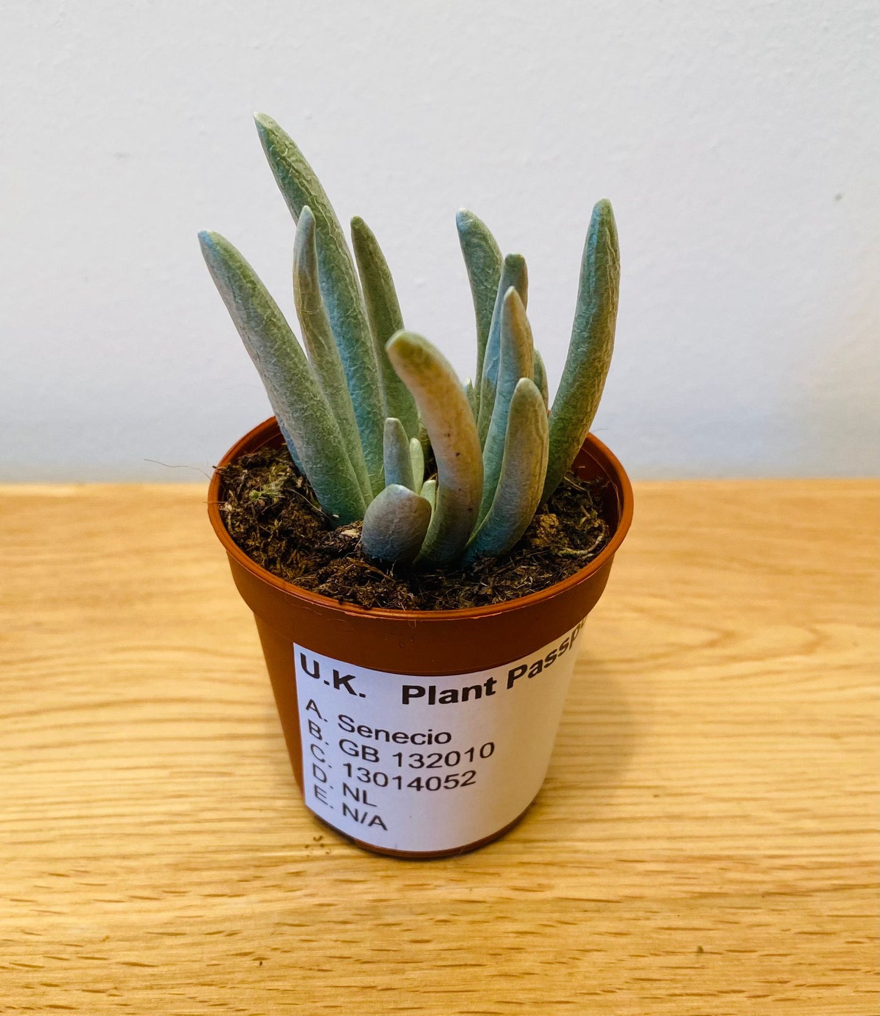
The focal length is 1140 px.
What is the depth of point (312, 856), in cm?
18.7
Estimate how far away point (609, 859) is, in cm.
18.7
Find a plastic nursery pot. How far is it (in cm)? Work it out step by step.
Location: (422, 692)
Endpoints: (285, 731), (577, 646)
Size in the image = √((577 - 285)² + (731 - 646)²) = 304 px
True size ≈ 4.5 cm
Distance = focal length · true size / size in the image = 1140 · 4.5 / 304 = 16.9 cm
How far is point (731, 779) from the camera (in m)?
0.202
